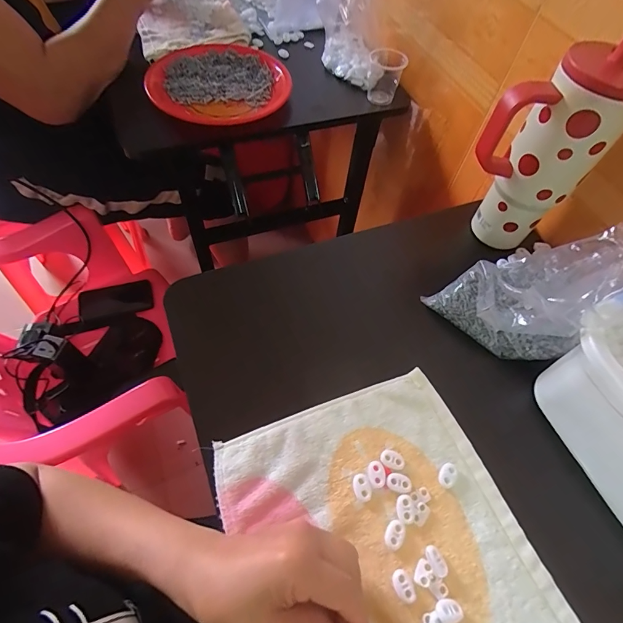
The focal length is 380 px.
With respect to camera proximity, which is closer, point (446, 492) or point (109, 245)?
point (446, 492)

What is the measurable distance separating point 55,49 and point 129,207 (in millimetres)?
324

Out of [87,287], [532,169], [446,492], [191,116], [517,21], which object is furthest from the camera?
[87,287]

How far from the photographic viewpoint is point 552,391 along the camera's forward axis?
1.194 ft

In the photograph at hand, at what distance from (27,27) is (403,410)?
0.732 meters

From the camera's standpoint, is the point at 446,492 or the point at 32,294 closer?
the point at 446,492

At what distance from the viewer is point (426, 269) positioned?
54.5 centimetres

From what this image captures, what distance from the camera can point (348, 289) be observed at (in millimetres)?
539

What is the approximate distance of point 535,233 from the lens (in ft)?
1.688

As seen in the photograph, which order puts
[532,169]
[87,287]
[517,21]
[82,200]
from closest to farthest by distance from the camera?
[532,169] < [517,21] < [82,200] < [87,287]

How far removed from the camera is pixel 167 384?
24.89 inches

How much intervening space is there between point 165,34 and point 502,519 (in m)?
0.982

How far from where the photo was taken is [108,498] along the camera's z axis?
0.324 meters

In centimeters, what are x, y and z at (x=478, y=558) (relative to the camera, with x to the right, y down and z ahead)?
(14.0, 20.6, 31.3)

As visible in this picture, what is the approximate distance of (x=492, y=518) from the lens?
32.9cm

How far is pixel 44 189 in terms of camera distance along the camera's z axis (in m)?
0.740

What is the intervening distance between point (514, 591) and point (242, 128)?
64.4 cm

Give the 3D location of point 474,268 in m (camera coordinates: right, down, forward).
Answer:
(0.188, -0.049, 0.431)

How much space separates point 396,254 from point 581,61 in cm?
26.7

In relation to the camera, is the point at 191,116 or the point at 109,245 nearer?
the point at 191,116

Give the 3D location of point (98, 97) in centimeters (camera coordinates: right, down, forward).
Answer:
(-36.8, -36.9, 64.8)

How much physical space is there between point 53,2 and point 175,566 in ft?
3.947

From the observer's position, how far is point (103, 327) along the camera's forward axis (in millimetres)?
904
